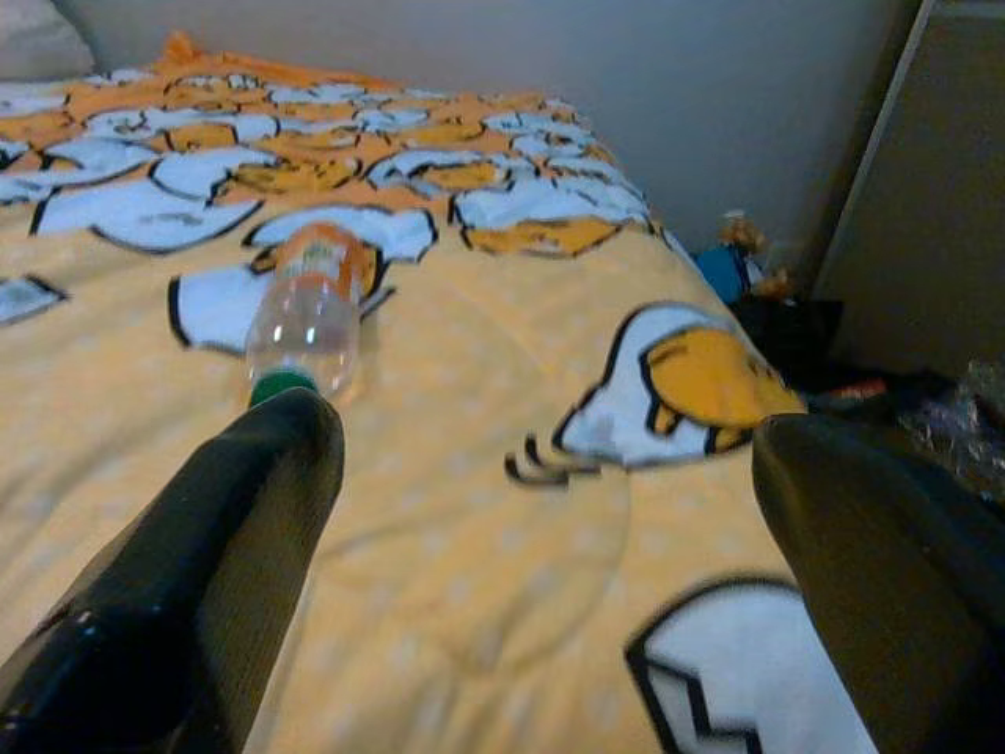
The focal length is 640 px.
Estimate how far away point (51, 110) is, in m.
0.882
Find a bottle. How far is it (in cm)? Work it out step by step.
Location: (302, 341)
Opposite edges: (258, 309), (358, 320)
Apparent size = √((358 - 258)² + (320 - 309)²) = 101 px
Real size ≈ 5.3 cm
Distance = focal length · real size / apparent size = 640 · 5.3 / 101 = 33.6 cm
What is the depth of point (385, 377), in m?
0.326
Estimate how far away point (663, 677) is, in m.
0.217
